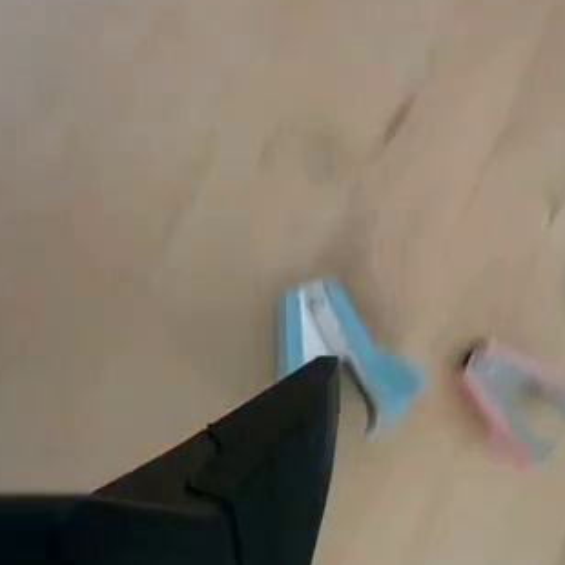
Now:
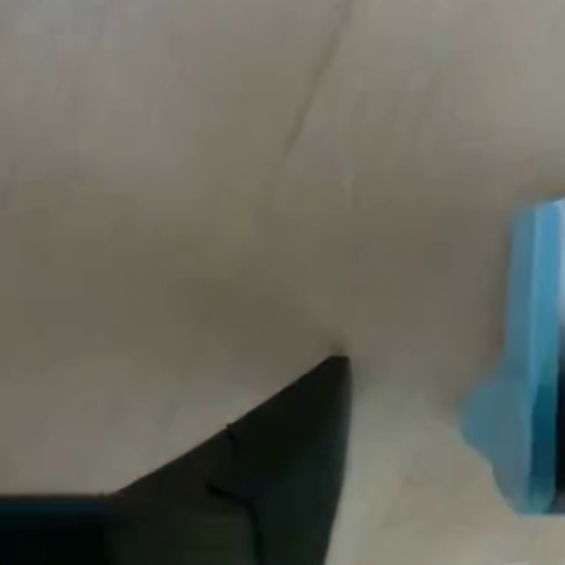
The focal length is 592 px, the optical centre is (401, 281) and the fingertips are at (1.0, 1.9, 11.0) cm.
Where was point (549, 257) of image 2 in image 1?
[293, 313]
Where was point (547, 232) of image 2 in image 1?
[293, 303]
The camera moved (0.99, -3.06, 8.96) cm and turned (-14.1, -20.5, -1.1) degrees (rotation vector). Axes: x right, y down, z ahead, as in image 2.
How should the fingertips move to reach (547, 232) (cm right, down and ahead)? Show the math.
Match in image 1: (293, 303)
Lens distortion: small
Corrected for the turn = (293, 303) rotated by (14.1, 20.5, 1.1) degrees = (509, 154)
Disparity in y = 154 - 232 = -78 px
Pixels from centre = 154 - 281 = -127 px
Depth = (focal length * move down - pixels from centre * move ahead) / disparity = (592 * (-3.06) - (-127) * 8.96) / (-78) = (-1811.52 - (-1137.92)) / (-78) = -673.6 / (-78) = 8.6 cm
Right of the camera = (x - centre x) * depth / focal length = (547 - 401) * 8.6 / 592 = 2.1 cm
Down from the camera = (y - centre y) * depth / focal length = (232 - 281) * 8.6 / 592 = -0.7 cm
Offset = (right, down, depth) - fingertips = (2.1, -0.7, 8.6) - (1.0, 1.9, 11.0) = (1.1, -2.6, -2.4) cm
Between the fingers? no
